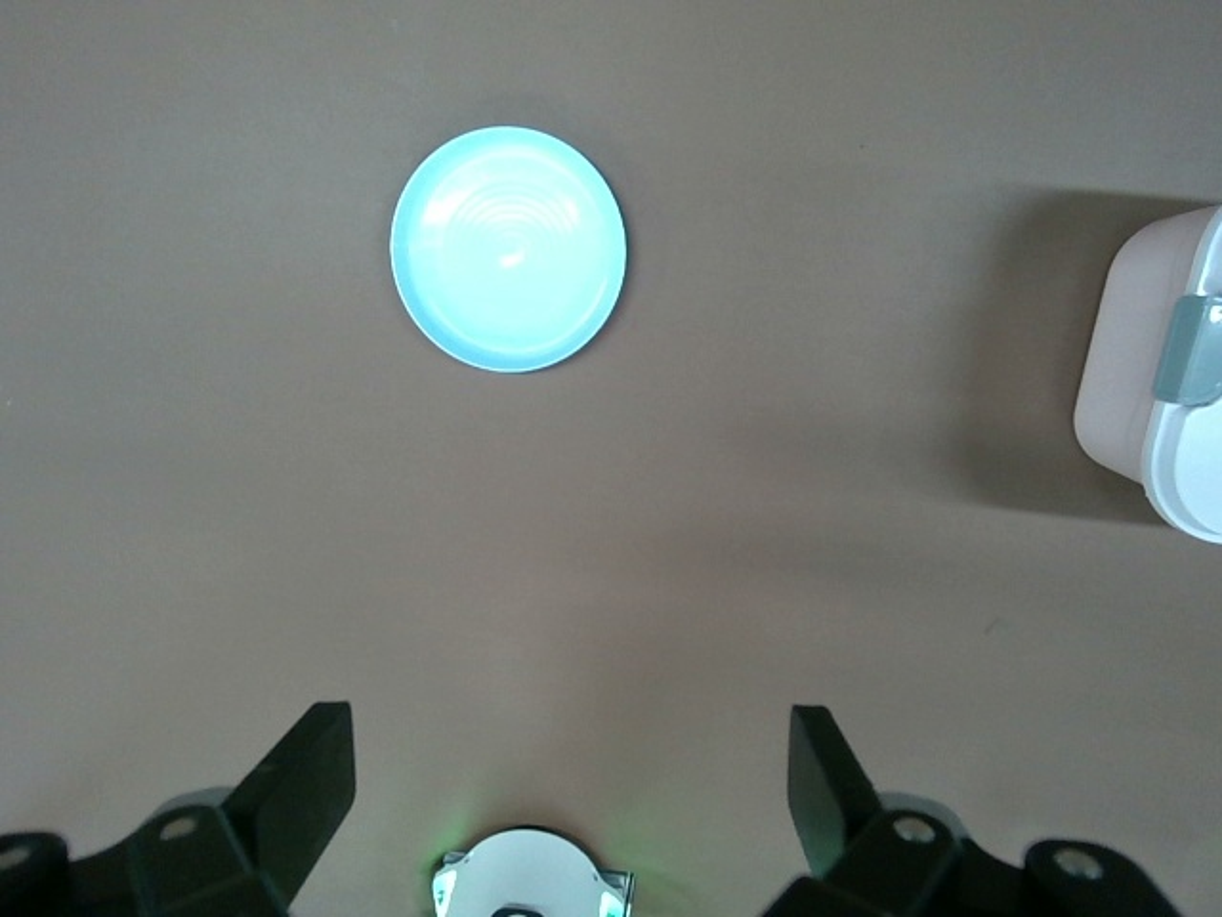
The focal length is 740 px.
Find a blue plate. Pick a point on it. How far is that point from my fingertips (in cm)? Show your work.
Where the fingertips would meet: at (570, 746), depth ≈ 16.4 cm
Blue plate: at (506, 228), depth ≈ 58.2 cm
Forward = object depth - fingertip depth = 58.2 - 16.4 = 41.8 cm
Right of the fingertips ≈ -7.7 cm
Down from the fingertips ≈ -25.0 cm
Distance = √(forward² + right² + down²) = √(41.8² + (-7.7)² + (-25.0)²) = 49.3 cm
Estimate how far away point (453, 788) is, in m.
0.707
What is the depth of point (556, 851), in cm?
70.1
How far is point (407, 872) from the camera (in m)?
0.732
